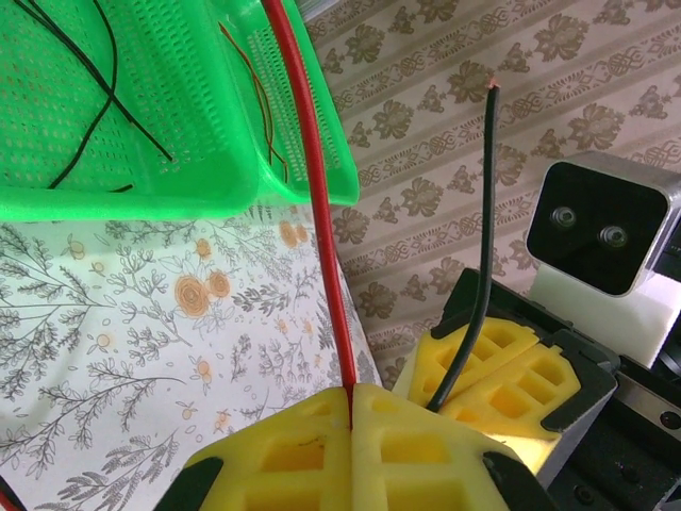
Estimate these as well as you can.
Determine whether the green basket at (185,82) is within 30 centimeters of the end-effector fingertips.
No.
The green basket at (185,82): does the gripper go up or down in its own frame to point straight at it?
Up.
